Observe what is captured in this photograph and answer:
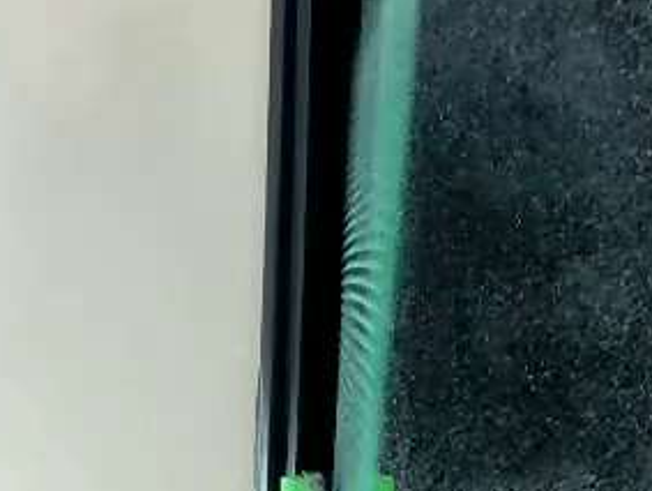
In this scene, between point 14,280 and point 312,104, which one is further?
point 14,280

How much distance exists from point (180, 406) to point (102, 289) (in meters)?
0.04

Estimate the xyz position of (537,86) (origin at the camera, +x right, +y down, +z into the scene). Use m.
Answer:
(0.048, -0.037, 0.183)

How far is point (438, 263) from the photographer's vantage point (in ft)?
0.62

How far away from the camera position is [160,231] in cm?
23.4

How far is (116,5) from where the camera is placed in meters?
0.24

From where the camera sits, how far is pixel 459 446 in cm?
18.9

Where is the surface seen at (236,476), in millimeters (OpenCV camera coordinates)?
(-25, 64, 225)

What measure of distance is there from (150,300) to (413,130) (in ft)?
0.31

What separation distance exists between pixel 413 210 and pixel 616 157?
0.159 feet

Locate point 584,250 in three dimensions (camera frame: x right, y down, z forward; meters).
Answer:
(0.057, 0.001, 0.179)

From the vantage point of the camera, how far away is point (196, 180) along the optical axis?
229 mm

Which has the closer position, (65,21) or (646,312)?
(646,312)

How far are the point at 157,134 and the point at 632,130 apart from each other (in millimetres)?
131

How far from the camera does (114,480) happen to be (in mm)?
243

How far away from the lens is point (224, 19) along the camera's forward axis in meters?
0.22

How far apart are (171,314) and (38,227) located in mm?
58

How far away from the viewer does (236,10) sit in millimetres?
223

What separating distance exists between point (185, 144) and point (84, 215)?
0.04 metres

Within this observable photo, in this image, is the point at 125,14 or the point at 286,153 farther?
the point at 125,14

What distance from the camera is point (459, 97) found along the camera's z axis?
0.19 meters
